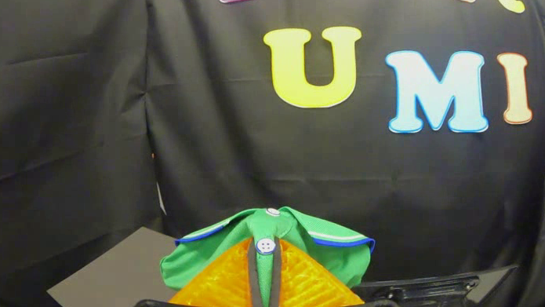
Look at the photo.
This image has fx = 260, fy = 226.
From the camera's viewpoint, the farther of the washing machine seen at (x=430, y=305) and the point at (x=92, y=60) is the point at (x=92, y=60).
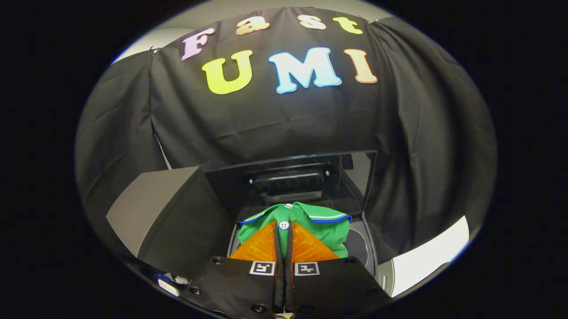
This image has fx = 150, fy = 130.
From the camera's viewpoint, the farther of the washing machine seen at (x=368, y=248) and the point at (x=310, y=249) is the washing machine seen at (x=368, y=248).
